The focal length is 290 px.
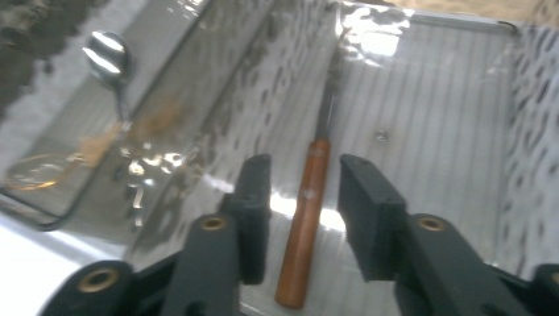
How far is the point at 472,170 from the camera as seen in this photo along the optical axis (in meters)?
0.176

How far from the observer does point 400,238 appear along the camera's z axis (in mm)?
70

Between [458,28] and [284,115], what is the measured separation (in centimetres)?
15.8

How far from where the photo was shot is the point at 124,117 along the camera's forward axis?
0.233m

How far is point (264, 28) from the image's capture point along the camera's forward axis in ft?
0.502

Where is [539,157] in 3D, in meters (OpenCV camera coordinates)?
(0.131, 0.000, 0.143)

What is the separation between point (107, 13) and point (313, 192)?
0.823ft

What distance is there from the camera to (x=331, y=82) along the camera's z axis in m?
0.221

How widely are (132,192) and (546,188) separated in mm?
199

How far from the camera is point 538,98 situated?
16.1cm

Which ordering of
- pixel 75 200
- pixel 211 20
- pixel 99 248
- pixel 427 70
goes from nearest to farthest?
pixel 75 200, pixel 211 20, pixel 99 248, pixel 427 70

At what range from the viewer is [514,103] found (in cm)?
18.8

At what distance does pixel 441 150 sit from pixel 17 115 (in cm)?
30.8

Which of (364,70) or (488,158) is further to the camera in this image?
(364,70)

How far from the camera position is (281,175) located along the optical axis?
7.56 inches

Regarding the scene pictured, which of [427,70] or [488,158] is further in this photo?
[427,70]

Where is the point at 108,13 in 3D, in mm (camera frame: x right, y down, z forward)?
(-157, -134, 263)

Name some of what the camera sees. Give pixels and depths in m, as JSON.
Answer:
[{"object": "knife", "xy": [306, 217], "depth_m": 0.171}]
